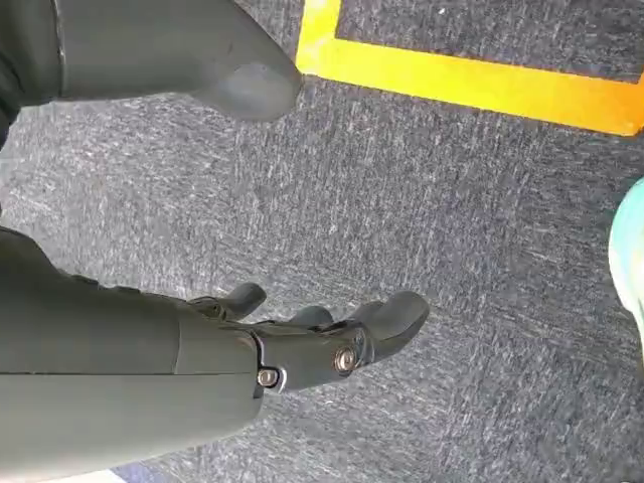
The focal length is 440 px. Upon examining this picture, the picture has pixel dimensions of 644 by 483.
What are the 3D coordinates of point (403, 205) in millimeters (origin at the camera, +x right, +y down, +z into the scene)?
(128, -57, 700)

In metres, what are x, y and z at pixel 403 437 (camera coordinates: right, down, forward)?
(0.148, 0.361, 0.801)

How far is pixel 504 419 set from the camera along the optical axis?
0.71 m

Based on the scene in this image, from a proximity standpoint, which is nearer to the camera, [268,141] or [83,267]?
[268,141]

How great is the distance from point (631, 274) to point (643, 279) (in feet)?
0.07

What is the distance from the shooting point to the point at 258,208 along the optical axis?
0.82m

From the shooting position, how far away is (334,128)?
0.72m

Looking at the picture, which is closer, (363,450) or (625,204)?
(625,204)

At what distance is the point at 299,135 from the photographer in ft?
2.45

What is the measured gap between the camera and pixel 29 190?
43.43 inches

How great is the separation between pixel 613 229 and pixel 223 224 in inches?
25.23

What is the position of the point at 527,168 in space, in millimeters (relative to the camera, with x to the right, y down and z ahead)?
(286, -102, 615)

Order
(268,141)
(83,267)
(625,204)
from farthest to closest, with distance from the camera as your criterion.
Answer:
(83,267) → (268,141) → (625,204)

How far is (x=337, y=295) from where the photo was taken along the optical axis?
0.79 m

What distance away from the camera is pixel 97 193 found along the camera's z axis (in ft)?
3.27

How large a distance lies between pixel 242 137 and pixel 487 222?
44.8 centimetres

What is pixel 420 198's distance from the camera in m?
0.69

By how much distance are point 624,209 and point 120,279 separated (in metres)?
0.99

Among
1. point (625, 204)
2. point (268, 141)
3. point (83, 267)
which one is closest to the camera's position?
point (625, 204)

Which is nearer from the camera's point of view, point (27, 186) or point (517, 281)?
point (517, 281)

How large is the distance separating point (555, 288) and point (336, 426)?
48.5cm

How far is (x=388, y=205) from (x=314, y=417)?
0.46 meters

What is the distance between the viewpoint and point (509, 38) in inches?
23.18
